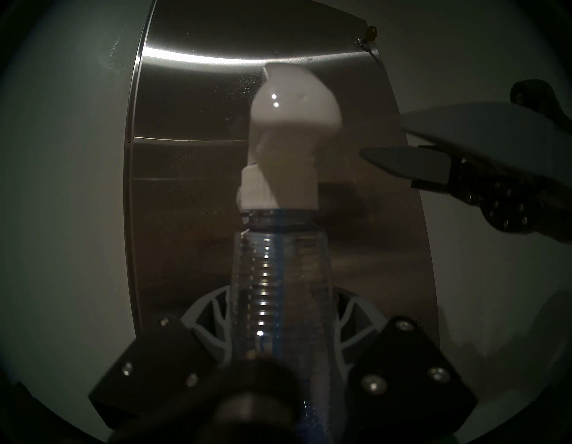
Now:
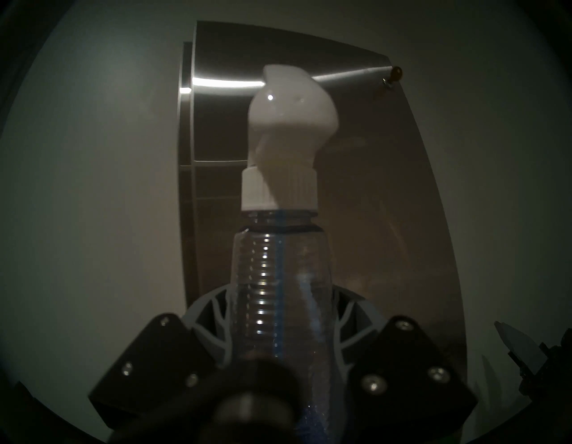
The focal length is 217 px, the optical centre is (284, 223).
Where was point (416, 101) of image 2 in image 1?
[395, 71]
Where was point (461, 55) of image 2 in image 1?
[448, 37]
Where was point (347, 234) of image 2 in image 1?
hidden
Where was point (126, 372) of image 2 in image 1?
on the gripper
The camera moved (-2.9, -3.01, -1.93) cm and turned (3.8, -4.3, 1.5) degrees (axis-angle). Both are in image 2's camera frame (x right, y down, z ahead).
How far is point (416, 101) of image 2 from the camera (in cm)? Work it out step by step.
Match in image 1: (395, 71)
Lens distortion: too large to triangulate
Estimated depth ≈ 40.7 cm
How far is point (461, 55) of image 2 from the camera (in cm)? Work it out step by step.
Match in image 1: (448, 37)
Lens distortion: too large to triangulate
Estimated depth ≈ 55.7 cm
